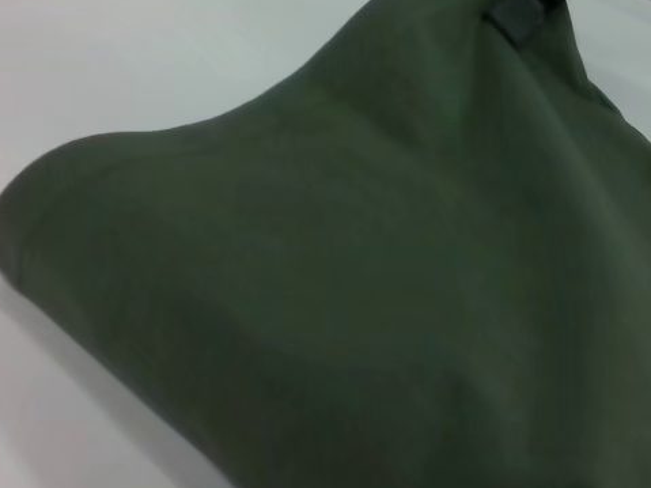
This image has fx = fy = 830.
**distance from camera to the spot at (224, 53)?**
438 millimeters.

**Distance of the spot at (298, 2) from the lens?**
528 millimeters.

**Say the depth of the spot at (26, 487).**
205 millimeters.

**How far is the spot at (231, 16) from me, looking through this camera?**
481 millimeters.

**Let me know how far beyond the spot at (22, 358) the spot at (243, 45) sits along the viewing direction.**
215 millimeters.

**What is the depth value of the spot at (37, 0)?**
434 millimeters.

